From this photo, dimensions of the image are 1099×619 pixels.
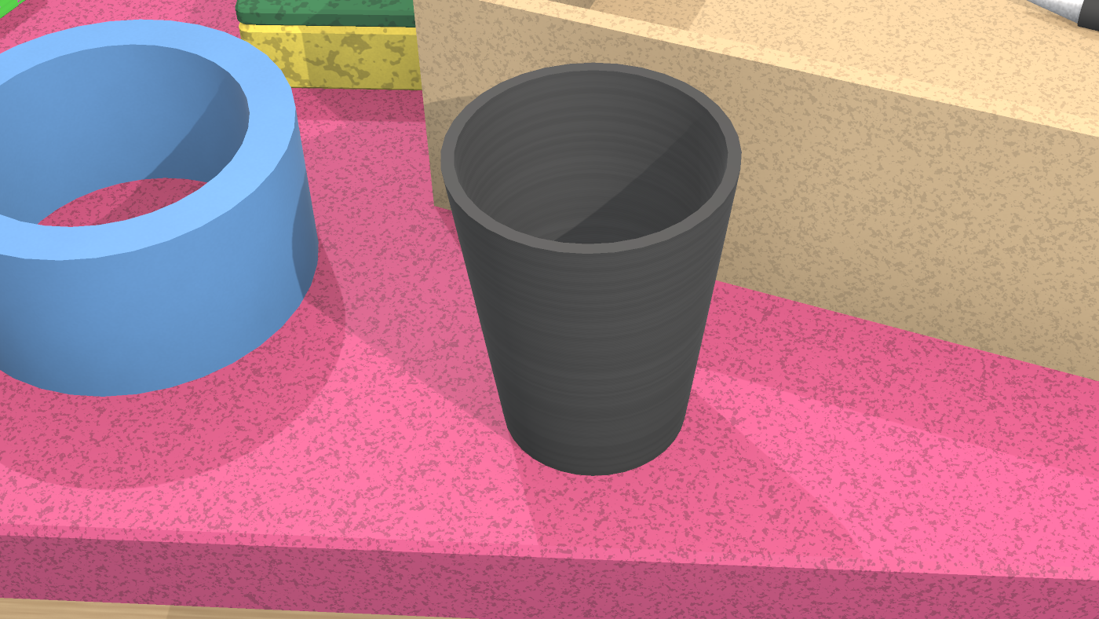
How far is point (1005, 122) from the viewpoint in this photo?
38.6 cm

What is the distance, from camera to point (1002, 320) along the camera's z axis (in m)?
0.426

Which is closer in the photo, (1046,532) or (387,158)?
(1046,532)

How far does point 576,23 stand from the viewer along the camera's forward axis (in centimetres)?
41.7

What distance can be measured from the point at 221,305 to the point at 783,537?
0.501 feet

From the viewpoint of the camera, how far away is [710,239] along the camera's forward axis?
0.360 meters

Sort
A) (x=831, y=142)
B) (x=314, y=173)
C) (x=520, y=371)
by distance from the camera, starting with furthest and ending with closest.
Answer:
1. (x=314, y=173)
2. (x=831, y=142)
3. (x=520, y=371)

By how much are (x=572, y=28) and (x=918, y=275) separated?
0.108m

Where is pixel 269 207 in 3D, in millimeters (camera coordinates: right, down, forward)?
(-71, -26, 425)

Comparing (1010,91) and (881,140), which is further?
(1010,91)

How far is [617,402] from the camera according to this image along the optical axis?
15.19 inches

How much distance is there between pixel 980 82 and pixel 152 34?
24.7 centimetres

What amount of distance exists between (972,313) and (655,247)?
0.392 feet

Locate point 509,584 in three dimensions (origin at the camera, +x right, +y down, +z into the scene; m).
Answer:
(-0.010, 0.066, 0.403)

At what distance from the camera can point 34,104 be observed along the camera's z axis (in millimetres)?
462

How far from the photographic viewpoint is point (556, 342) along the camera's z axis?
0.370m

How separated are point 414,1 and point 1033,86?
0.651 ft

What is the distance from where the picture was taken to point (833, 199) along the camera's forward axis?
42.2 cm

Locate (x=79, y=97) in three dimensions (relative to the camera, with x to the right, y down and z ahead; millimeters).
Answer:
(-132, -60, 470)

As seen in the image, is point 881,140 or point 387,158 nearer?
point 881,140

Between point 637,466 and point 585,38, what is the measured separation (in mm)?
108

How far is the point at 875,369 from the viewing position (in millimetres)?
432

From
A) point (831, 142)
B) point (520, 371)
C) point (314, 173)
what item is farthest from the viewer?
point (314, 173)
